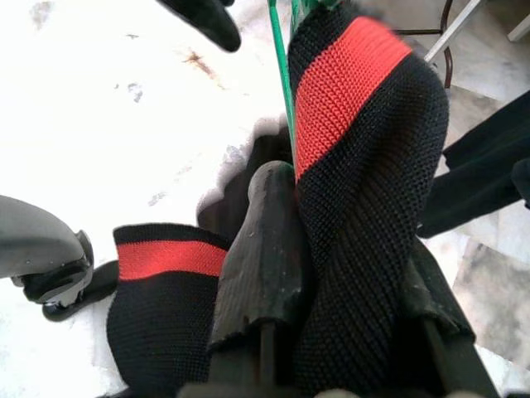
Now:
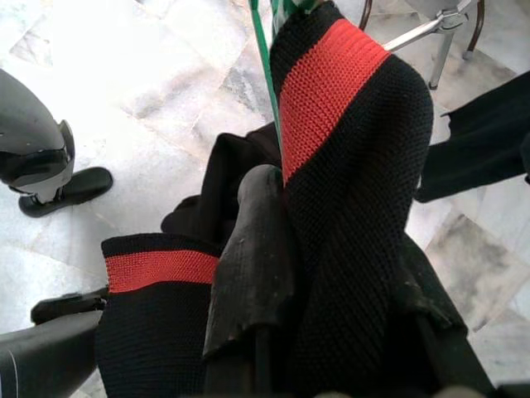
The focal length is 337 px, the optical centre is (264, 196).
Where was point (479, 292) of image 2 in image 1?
[521, 324]
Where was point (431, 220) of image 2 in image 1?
[450, 255]
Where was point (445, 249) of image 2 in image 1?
[472, 283]
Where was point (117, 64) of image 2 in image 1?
[123, 160]
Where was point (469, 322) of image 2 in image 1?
[521, 360]
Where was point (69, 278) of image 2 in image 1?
[96, 379]
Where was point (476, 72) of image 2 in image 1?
[458, 106]
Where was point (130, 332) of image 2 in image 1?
on the gripper
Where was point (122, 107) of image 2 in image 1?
[132, 198]
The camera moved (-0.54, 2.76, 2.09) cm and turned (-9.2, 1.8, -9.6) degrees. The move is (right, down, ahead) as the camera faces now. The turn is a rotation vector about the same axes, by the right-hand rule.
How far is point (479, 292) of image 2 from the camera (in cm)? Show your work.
In image 1: (521, 324)
Lens distortion: small
Corrected for the turn = (521, 324) rotated by (9.2, -1.8, 9.6) degrees = (473, 300)
Shift in y = 300 - 292 = 8 px, too small to triangulate
Estimated depth: about 99.0 cm
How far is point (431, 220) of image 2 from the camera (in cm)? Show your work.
In image 1: (450, 255)
Lens distortion: small
Corrected for the turn = (450, 255) rotated by (9.2, -1.8, 9.6) degrees = (425, 228)
Shift in y = 228 - 220 = 8 px, too small to triangulate
Estimated depth: about 99.9 cm
